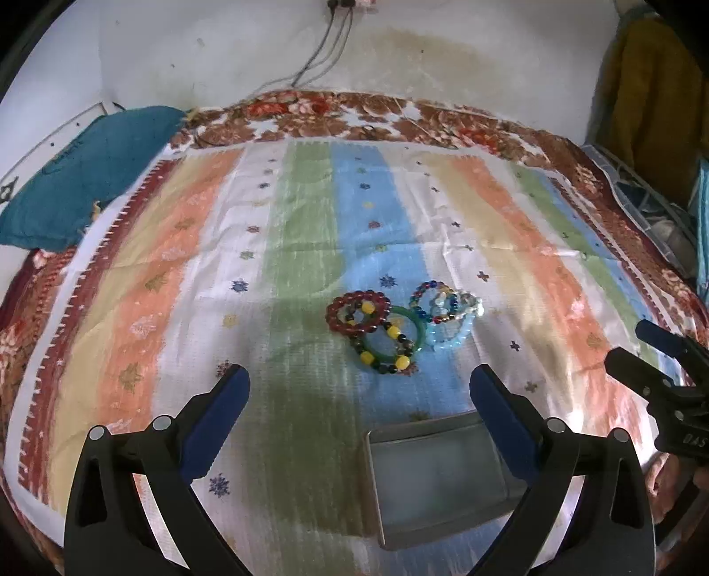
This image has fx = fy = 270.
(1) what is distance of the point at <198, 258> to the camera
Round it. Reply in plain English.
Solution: It's 34 cm away.
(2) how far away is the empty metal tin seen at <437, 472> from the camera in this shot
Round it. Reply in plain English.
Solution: I'd estimate 20 cm.
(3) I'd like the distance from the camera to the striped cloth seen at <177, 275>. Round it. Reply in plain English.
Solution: Maybe 31 cm.
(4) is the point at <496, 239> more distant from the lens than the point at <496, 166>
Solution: no
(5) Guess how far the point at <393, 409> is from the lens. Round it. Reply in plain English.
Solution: About 25 cm.
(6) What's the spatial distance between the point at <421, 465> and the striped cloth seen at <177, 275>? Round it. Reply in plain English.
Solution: Approximately 37 cm.
